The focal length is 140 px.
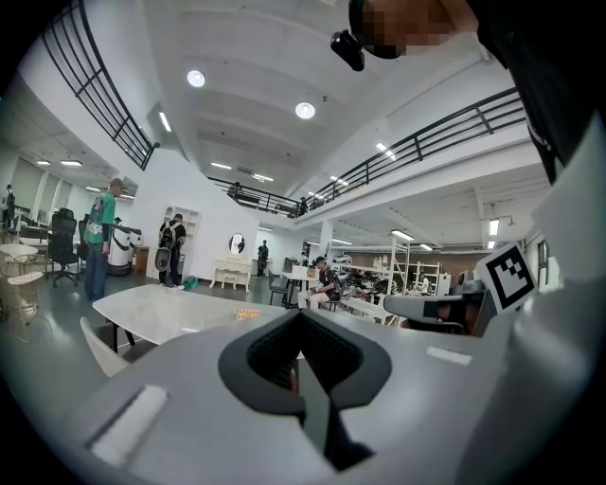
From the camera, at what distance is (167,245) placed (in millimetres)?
2181

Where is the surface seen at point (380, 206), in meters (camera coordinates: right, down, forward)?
(1.649, -0.669, 2.611)

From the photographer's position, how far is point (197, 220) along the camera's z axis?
3.221 metres

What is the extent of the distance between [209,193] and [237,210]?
891 mm

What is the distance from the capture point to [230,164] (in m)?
6.079

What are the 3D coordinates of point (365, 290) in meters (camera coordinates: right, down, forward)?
(1.264, 0.955, 2.481)

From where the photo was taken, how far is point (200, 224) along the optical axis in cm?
326.3

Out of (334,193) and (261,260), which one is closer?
(334,193)

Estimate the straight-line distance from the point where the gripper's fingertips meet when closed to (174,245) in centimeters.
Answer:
334.1

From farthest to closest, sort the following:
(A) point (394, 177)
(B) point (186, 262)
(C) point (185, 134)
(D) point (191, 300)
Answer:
1. (C) point (185, 134)
2. (B) point (186, 262)
3. (A) point (394, 177)
4. (D) point (191, 300)

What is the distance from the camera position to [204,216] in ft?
10.875

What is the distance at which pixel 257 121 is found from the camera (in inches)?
156.62

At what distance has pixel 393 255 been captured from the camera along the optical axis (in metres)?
2.116

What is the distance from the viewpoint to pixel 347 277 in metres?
3.062

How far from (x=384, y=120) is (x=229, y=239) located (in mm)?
5407

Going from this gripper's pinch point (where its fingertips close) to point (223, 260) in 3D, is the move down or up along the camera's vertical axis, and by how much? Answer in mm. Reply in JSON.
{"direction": "down", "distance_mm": 471}

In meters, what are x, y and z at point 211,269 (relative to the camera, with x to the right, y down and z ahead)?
(-2.251, 0.766, 3.343)

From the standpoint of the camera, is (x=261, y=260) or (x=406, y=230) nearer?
(x=406, y=230)

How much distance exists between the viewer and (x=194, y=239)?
3.163m

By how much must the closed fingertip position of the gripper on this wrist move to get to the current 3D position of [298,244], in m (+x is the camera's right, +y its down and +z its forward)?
(0.006, 0.153, 6.027)

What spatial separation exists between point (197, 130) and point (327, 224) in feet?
19.896

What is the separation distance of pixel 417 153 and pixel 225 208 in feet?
15.003

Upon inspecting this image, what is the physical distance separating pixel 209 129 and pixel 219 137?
0.536m

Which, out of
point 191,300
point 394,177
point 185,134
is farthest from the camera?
point 185,134

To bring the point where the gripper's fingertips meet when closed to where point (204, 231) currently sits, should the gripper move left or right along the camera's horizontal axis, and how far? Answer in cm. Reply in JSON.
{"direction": "left", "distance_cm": 242.2}

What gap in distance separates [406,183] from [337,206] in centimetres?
175.4

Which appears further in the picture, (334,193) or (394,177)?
(334,193)
